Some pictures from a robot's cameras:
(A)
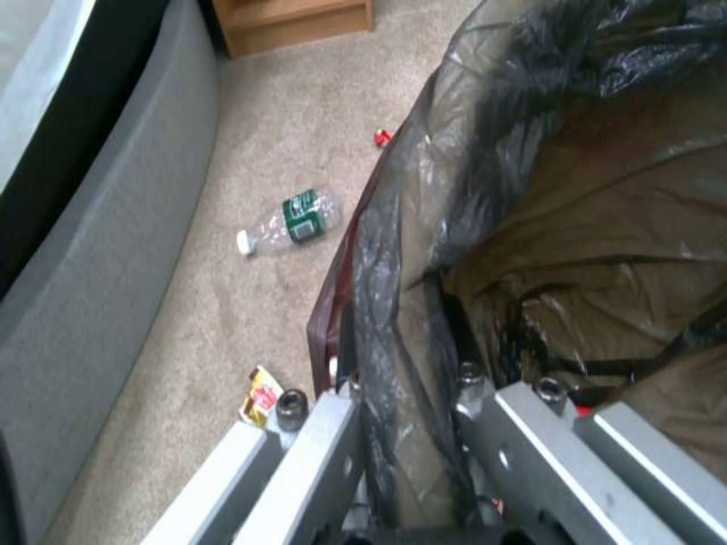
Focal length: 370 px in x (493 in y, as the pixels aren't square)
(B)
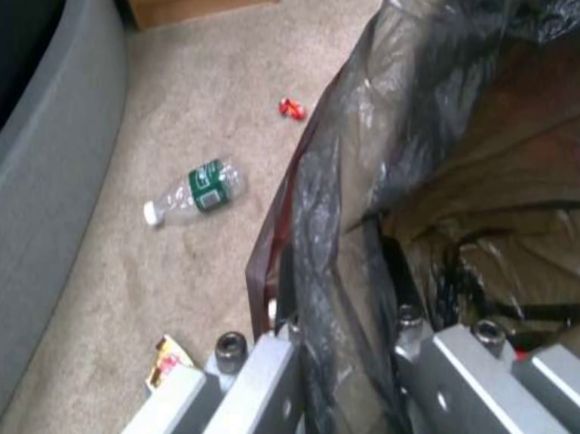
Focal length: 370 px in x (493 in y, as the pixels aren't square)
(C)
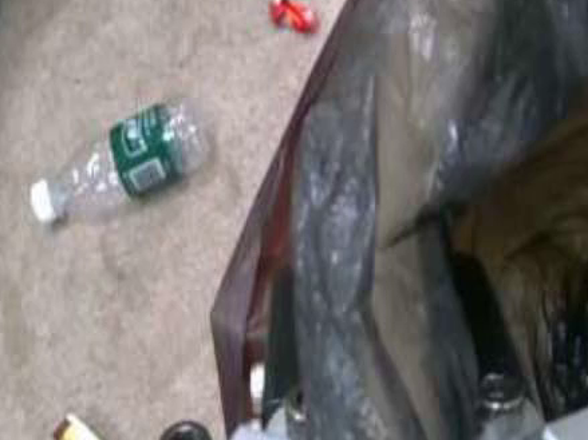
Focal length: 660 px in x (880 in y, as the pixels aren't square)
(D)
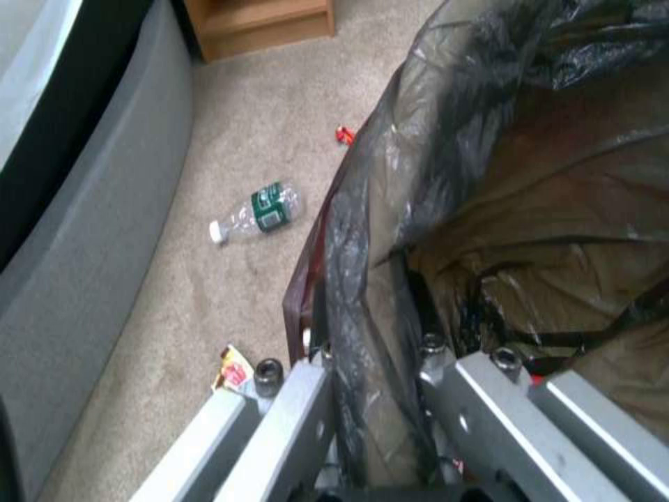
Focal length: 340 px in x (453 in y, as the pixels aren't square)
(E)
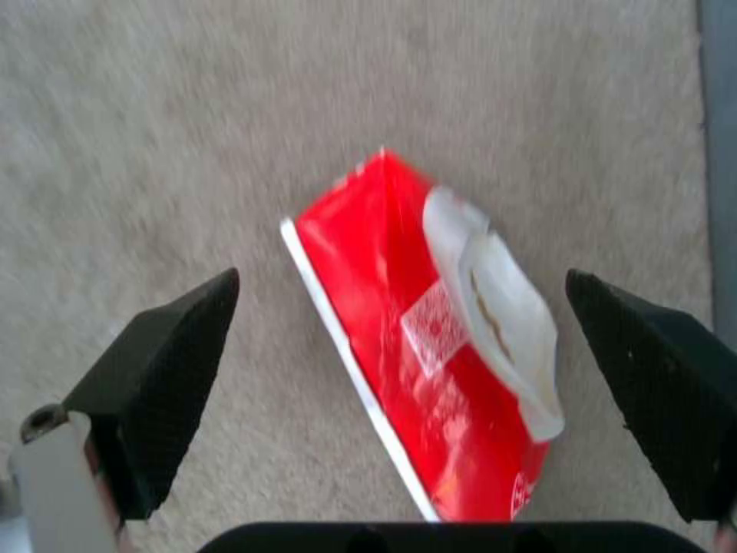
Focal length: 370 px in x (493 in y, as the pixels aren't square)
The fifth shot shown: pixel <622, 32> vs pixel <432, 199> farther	pixel <622, 32>
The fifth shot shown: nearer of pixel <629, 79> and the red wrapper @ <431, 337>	red wrapper @ <431, 337>
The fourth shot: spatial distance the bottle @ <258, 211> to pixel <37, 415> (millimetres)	404
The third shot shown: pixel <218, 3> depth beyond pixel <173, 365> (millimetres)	220
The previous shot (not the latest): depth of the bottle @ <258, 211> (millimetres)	678
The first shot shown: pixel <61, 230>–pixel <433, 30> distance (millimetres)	858
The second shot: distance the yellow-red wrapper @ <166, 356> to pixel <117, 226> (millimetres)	284
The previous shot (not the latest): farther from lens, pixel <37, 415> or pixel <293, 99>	pixel <293, 99>
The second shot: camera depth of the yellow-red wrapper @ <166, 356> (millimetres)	573
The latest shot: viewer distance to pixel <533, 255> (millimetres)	224
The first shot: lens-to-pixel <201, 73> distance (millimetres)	826
